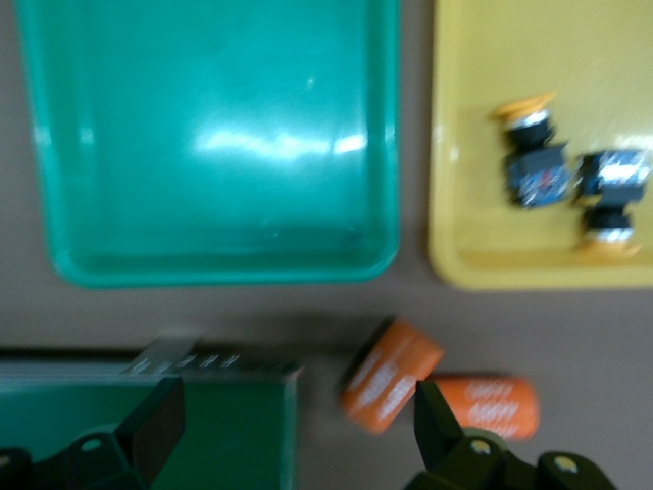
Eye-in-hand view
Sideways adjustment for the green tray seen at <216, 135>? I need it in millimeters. Left 72 millimeters.
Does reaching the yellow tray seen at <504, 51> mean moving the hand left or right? Right.
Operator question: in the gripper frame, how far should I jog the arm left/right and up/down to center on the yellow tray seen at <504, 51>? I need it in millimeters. Right 143 millimeters; up 189 millimeters.
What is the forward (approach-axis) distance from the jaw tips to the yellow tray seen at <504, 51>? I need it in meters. About 0.150 meters.
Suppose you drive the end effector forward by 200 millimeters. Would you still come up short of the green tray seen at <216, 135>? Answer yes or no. No.
